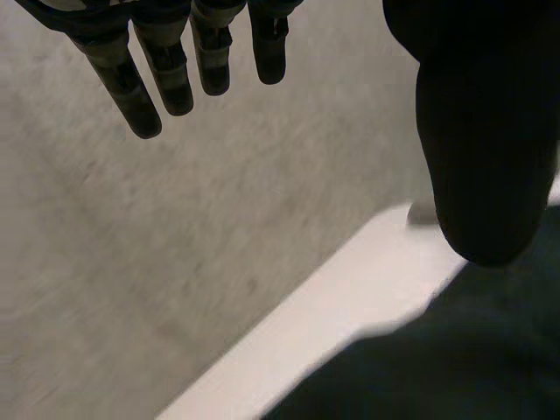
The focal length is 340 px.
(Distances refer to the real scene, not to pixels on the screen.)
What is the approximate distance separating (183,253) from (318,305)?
0.272m

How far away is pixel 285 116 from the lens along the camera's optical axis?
0.855 m

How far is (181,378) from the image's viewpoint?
1.992ft

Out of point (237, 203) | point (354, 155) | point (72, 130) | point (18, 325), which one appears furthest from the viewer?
point (354, 155)

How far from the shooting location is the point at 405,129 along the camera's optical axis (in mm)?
1113

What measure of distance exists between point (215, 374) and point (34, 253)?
0.353 metres

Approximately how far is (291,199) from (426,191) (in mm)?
535

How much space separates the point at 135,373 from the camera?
570 millimetres

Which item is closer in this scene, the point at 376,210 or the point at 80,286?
the point at 80,286

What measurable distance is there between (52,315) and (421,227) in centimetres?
65.8

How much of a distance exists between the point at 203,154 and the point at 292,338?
405 millimetres

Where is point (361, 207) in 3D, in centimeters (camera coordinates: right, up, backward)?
(21.9, 1.4, -93.3)

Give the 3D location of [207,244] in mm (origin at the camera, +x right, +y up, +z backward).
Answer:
(-145, -63, -682)

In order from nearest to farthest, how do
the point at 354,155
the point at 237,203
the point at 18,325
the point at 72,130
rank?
the point at 18,325 → the point at 72,130 → the point at 237,203 → the point at 354,155

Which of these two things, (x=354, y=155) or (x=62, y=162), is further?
(x=354, y=155)

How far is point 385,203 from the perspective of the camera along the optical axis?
0.989m

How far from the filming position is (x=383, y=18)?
117.5cm

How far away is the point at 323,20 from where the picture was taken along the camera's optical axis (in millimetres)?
1005

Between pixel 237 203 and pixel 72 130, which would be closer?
pixel 72 130

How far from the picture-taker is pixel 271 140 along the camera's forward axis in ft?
2.680

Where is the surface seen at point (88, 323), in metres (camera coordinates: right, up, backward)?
(-0.310, -0.178, -0.550)

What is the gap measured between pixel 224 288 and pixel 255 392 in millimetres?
246

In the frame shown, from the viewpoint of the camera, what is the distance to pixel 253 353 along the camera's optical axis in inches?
23.14
